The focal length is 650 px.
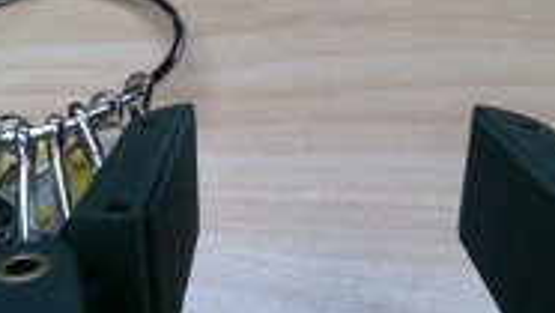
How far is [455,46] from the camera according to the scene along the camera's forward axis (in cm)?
20.5

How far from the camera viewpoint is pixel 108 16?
21.1cm

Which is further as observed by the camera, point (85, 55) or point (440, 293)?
point (85, 55)

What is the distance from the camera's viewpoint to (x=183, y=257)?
93 mm

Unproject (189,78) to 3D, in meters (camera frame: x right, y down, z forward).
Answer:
(-0.026, -0.023, 0.194)

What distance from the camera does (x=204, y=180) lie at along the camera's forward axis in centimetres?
17.0

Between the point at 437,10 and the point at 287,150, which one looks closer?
the point at 287,150

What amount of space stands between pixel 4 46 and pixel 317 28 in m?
0.10

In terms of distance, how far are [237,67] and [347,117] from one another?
0.04 meters

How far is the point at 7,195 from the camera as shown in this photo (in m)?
0.15

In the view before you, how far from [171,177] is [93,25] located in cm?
13.8

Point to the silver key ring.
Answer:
(25, 46)

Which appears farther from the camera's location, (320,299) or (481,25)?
(481,25)

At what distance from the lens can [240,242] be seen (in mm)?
158

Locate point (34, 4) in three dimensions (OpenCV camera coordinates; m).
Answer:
(-0.081, -0.051, 0.215)

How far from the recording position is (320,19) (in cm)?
21.2

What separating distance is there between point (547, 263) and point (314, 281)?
79 millimetres

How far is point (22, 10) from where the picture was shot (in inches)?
8.36
